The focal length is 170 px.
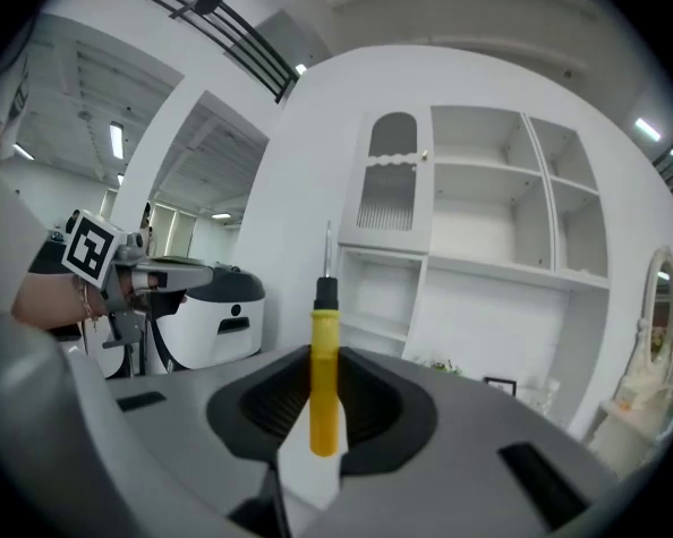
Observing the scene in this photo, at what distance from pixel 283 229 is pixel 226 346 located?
0.763 m

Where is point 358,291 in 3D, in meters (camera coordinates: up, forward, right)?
(-0.107, 0.798, 0.104)

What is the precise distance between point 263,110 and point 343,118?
3.206ft

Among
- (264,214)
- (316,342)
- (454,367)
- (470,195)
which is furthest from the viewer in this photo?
(264,214)

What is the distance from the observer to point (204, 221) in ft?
17.216

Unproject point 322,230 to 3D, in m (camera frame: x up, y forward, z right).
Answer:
(0.214, 0.930, -0.078)

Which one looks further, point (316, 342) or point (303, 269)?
point (303, 269)

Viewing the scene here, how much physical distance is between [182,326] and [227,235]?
499.2 centimetres

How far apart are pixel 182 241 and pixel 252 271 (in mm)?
6032

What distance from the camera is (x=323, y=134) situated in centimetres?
103.4

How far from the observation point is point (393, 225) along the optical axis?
510mm

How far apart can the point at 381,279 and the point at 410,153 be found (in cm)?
52.1

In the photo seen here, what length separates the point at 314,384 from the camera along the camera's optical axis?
0.324 ft

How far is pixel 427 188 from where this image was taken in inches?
18.50

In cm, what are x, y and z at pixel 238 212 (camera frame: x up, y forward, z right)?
(148.4, 395.3, -257.0)

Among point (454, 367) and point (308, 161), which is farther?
point (308, 161)

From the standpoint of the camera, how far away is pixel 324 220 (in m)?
0.932

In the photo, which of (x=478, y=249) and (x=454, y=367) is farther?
(x=478, y=249)

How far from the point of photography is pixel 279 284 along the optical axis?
1.036 m

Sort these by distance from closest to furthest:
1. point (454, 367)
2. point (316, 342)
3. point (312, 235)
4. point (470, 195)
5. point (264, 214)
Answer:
point (316, 342)
point (454, 367)
point (470, 195)
point (312, 235)
point (264, 214)

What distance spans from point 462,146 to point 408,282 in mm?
739

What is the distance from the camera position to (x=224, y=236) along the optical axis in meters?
4.559

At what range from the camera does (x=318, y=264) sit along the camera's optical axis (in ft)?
2.998
